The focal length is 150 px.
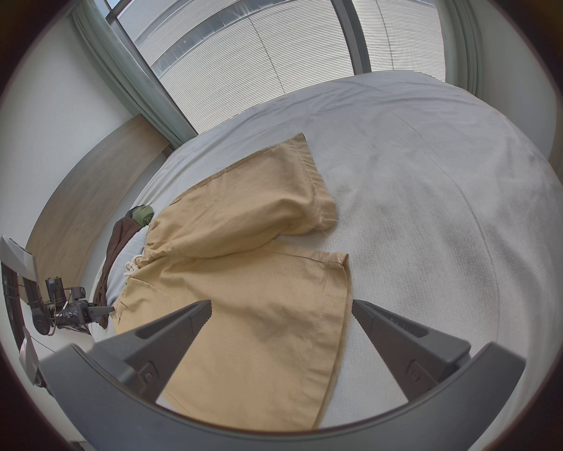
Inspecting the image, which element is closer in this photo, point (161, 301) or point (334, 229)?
point (334, 229)

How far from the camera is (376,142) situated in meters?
0.214

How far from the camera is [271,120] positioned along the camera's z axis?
47.5 cm

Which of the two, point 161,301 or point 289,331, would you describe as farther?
point 161,301

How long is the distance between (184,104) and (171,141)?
333 millimetres

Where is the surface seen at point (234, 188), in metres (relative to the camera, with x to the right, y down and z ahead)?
(-0.091, -0.073, 0.285)

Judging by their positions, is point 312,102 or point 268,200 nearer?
point 268,200

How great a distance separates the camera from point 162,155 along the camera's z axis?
101.0cm

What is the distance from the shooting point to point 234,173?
0.318m

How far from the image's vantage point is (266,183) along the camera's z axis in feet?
0.763

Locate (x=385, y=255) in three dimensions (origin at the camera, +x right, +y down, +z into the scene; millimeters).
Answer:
(97, 28, 124)

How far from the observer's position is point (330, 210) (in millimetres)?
166

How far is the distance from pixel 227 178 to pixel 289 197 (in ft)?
0.720

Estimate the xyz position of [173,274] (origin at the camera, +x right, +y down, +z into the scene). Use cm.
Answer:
(-17.7, 8.1, 21.2)

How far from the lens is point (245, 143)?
0.421 metres

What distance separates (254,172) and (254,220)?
0.148m

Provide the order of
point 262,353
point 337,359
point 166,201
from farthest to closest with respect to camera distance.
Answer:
point 166,201
point 262,353
point 337,359

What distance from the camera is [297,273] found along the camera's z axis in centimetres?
15.2

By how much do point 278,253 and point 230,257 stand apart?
0.070 m

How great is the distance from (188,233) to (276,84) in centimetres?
113.5

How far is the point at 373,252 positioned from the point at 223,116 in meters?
1.333

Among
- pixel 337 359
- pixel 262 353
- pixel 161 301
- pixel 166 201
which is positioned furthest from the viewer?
pixel 166 201

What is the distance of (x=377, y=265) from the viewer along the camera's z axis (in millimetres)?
122
